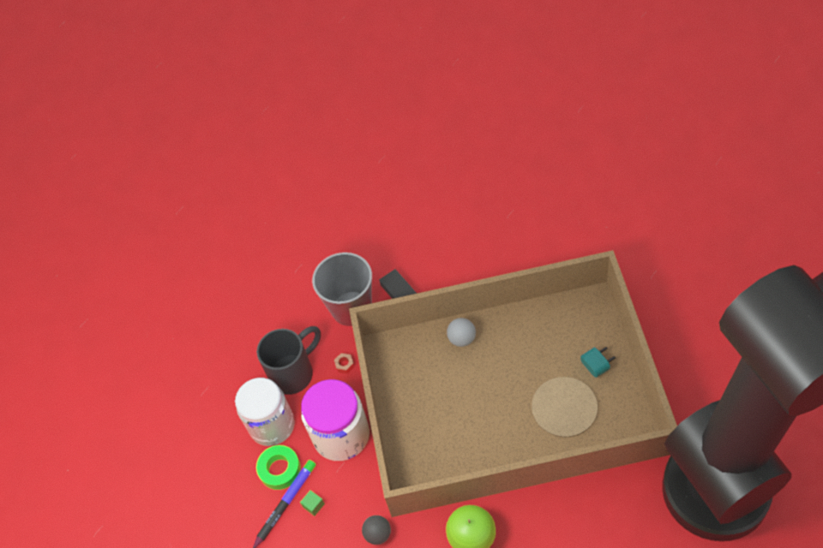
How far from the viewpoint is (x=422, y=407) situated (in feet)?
5.019

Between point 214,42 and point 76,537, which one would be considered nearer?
point 76,537

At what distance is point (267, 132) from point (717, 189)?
774mm

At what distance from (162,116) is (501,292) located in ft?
2.426

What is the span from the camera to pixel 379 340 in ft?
5.240

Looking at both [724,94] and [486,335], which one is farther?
[724,94]

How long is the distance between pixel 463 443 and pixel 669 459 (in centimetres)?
28.6

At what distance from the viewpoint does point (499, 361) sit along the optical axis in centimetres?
155.6

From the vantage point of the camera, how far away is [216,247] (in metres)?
1.727

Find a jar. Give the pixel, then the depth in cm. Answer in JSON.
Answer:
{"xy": [335, 419], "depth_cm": 142.0}

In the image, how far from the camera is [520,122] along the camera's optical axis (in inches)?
70.89

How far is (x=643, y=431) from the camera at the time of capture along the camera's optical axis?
1.473m

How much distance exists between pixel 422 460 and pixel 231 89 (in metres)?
0.816

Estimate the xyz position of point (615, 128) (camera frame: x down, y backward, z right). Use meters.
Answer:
(-0.245, -1.772, 0.344)

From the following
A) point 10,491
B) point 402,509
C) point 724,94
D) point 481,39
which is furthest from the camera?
point 481,39

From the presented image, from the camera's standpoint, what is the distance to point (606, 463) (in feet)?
4.705

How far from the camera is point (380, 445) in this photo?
1426mm

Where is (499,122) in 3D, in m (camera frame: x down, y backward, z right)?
(-0.262, -1.807, 0.151)
